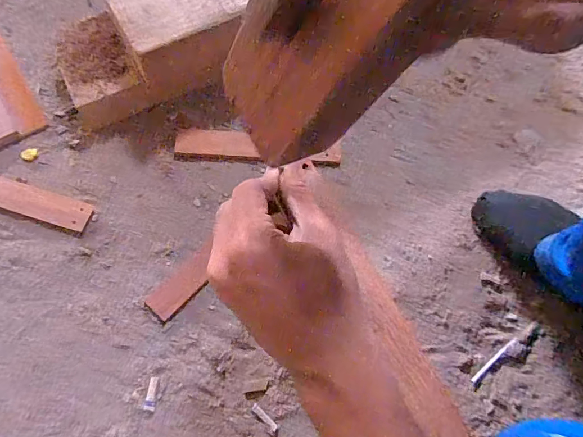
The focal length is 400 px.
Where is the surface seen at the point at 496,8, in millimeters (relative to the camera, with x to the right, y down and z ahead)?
(89, -92, 186)

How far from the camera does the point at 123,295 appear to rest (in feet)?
1.522

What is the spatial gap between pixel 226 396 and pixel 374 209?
11.33 inches

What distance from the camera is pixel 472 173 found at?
1.851 ft

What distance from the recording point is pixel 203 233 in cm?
49.9

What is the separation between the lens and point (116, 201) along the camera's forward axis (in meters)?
0.495

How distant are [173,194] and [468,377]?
41.4 cm

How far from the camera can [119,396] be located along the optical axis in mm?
429

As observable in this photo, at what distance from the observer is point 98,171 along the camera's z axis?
509 millimetres

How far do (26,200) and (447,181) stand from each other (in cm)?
54.4

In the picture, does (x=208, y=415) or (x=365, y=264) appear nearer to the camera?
(x=208, y=415)

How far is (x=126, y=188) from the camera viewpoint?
504mm

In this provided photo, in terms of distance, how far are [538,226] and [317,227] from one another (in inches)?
16.09

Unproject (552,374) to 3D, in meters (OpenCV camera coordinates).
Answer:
(0.297, 0.179, 0.492)

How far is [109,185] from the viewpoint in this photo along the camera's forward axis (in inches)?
19.80

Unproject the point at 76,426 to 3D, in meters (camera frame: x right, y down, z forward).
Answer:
(-0.234, 0.226, 0.420)

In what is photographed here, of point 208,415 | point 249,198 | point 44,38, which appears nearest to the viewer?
point 249,198

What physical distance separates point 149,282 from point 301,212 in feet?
0.984

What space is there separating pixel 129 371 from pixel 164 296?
3.51 inches

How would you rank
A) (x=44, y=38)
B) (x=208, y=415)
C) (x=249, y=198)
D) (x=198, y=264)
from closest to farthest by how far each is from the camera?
1. (x=249, y=198)
2. (x=208, y=415)
3. (x=198, y=264)
4. (x=44, y=38)

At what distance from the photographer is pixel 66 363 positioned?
17.20 inches
